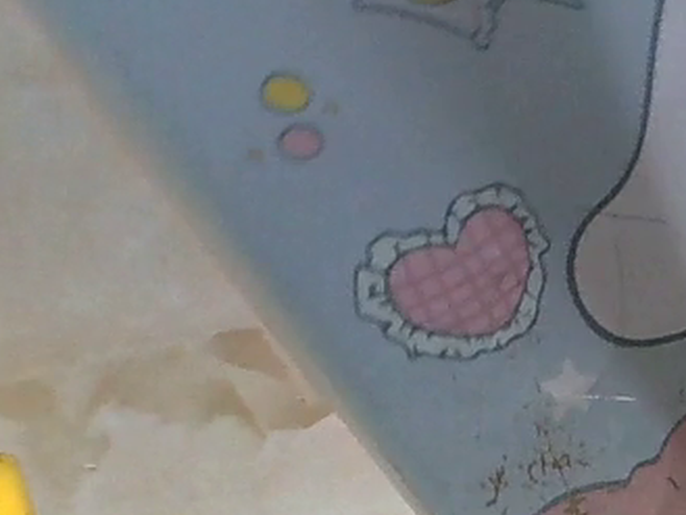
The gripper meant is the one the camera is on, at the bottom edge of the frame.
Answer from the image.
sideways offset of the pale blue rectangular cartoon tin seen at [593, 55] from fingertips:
right: 1.8 cm
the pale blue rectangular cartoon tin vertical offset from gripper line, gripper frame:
up: 5.0 cm
